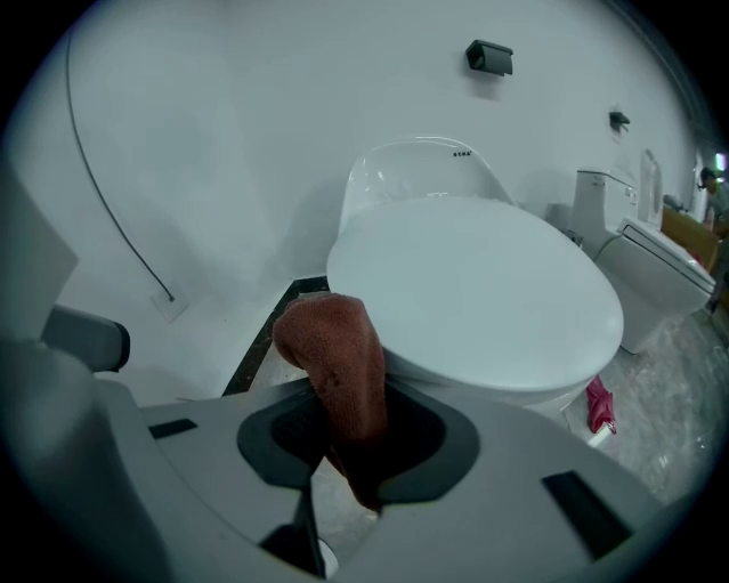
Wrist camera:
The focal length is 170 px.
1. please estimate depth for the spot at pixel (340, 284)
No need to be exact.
Close to 6 in.
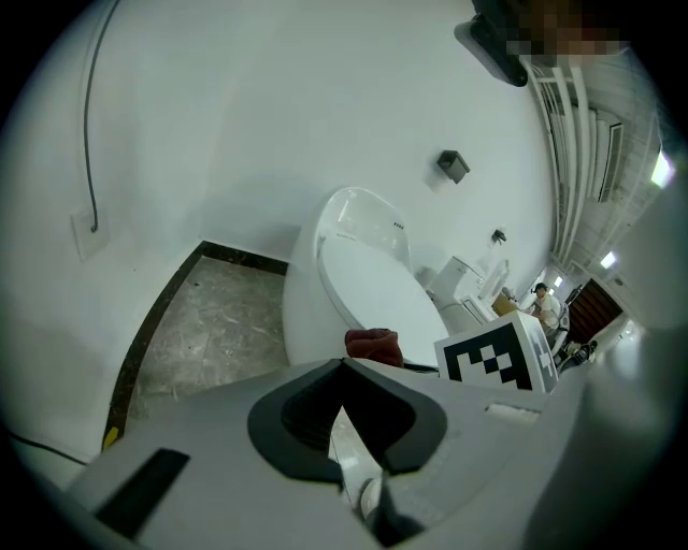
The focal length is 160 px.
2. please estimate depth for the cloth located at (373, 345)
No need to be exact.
Close to 7 in.
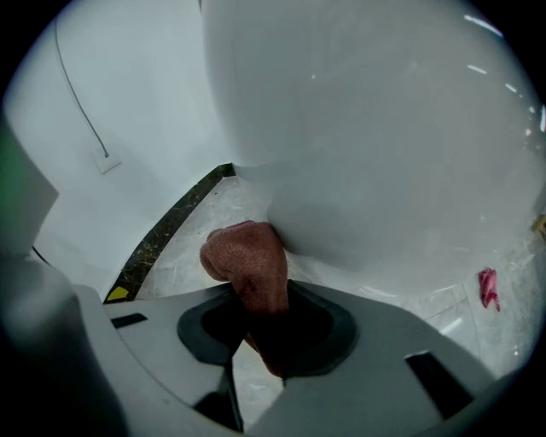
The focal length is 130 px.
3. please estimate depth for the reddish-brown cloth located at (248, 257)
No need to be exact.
Close to 3 in.
